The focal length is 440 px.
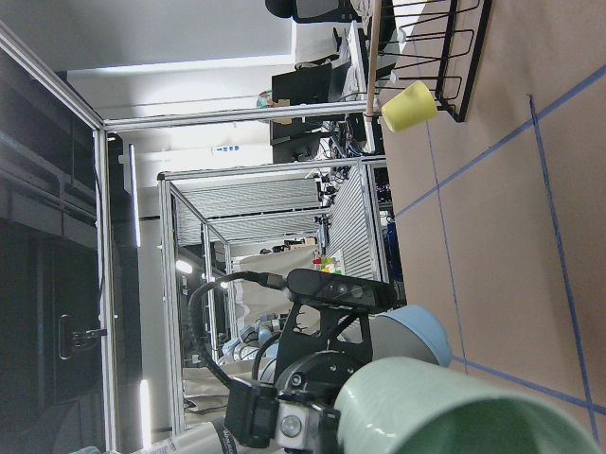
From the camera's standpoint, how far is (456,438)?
236mm

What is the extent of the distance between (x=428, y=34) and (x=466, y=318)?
2.042 ft

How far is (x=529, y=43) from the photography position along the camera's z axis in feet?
2.045

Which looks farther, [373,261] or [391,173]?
[373,261]

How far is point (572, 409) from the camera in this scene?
0.614 metres

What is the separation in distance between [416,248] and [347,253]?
137.8cm

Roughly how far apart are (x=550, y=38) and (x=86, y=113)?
121.6 cm

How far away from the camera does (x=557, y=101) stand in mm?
577

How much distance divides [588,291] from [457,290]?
0.420 meters

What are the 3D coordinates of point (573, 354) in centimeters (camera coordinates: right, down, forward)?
(36.9, 17.7, 59.9)

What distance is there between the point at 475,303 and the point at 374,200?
1.227 m

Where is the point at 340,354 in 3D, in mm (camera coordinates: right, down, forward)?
(26, 92, 311)

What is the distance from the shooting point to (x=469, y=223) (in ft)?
2.895

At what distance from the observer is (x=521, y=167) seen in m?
0.678

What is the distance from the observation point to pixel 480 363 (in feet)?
2.939

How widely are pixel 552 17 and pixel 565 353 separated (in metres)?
0.458

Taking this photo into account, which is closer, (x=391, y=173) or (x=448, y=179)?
(x=448, y=179)

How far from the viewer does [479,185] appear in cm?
81.9

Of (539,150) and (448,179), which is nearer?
(539,150)

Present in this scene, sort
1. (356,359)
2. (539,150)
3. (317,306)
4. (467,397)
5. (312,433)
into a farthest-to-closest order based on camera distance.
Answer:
(539,150)
(317,306)
(356,359)
(312,433)
(467,397)

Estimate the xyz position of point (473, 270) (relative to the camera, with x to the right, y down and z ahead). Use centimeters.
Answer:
(34.3, 9.2, 88.6)

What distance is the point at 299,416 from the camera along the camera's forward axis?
0.223 meters

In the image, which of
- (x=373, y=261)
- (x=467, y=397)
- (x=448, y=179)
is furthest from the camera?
(x=373, y=261)
